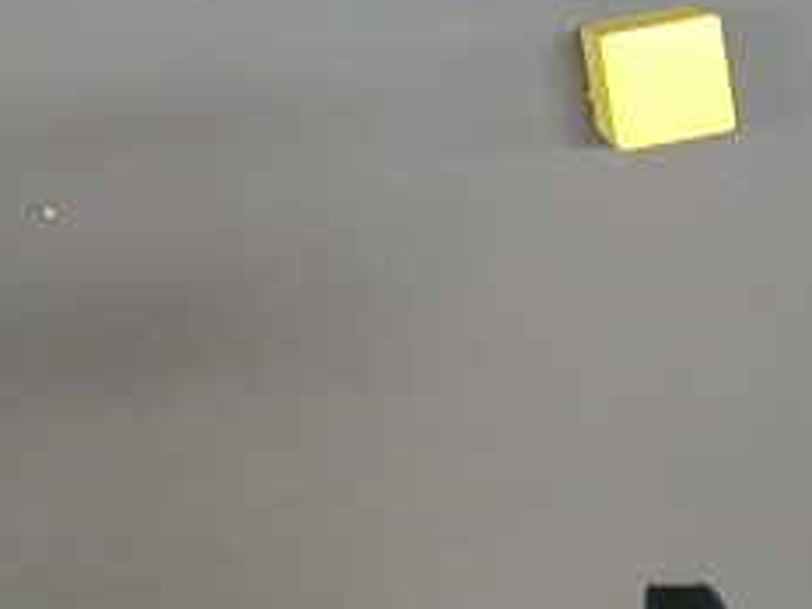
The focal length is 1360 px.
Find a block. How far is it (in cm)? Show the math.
Location: (659, 78)
Edge pixels: (588, 90), (730, 66)
Span in pixels = √((730 - 588)² + (90 - 66)²) = 144 px
True span ≈ 5.7 cm
Distance from the camera = focal length · true span / span in pixels = 1360 · 5.7 / 144 = 53.8 cm
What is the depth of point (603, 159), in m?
0.597
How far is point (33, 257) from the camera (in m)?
0.606
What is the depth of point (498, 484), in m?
0.618
